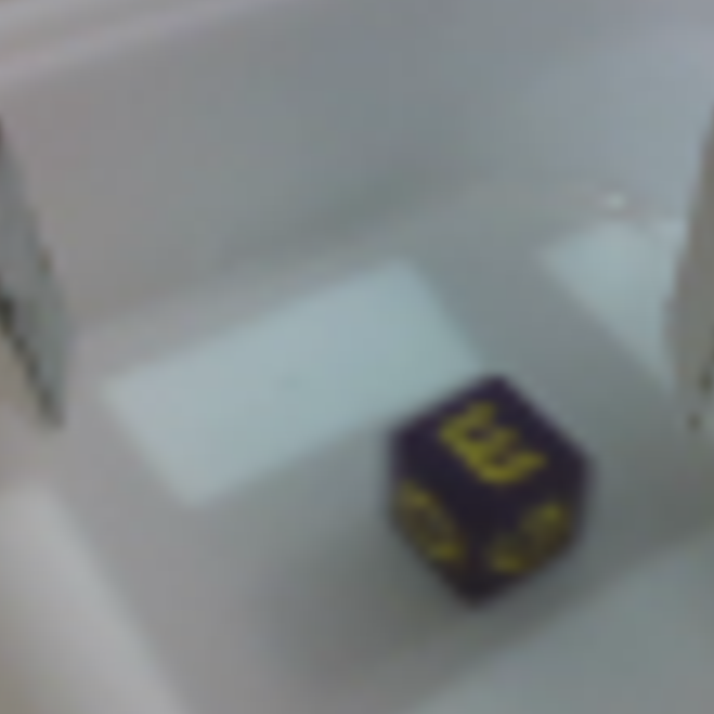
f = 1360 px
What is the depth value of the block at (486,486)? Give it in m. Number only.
0.311
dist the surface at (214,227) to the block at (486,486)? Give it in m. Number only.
0.116
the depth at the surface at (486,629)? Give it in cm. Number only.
32.6
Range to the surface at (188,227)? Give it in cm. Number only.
37.3
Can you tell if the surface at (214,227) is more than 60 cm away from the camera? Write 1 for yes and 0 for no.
0
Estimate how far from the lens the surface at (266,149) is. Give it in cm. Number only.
36.8
